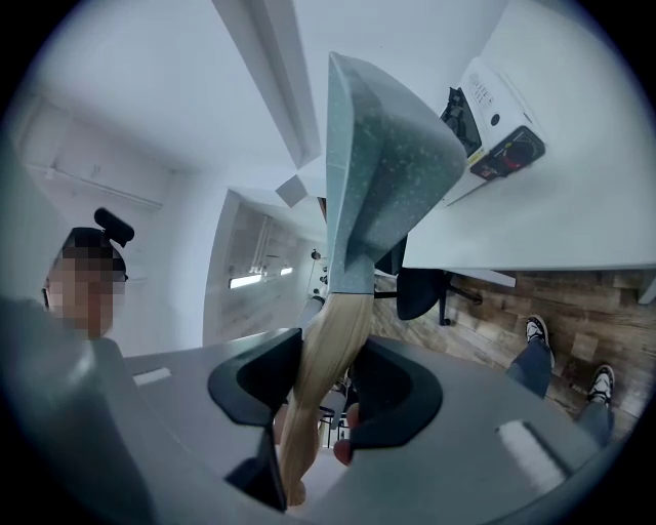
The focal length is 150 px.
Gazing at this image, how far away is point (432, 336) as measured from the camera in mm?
1165

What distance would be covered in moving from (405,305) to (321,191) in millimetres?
1153

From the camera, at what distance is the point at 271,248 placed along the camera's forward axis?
3921 mm

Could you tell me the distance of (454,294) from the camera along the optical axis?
3.390ft

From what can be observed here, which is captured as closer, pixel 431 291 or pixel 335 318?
pixel 335 318

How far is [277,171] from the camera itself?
3.405ft

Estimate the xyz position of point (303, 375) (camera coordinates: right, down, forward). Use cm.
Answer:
(-1.5, 7.2, 8.1)

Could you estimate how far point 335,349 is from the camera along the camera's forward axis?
3.14 inches

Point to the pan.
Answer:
(379, 164)

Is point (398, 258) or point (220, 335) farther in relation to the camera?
point (220, 335)

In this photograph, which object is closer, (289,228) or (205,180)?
(205,180)

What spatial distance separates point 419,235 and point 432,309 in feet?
3.774

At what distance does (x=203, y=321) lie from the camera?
1.147 m

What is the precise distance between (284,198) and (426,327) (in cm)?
176.8

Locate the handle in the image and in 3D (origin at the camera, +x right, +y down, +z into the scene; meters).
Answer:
(322, 359), at (-0.004, 0.058, 0.080)

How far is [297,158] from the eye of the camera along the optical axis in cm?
96.0

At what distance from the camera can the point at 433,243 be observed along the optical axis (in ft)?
1.377

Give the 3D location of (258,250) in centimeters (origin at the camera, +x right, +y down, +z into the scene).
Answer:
(-156.9, -16.7, 329.1)

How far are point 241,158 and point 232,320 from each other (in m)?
3.643
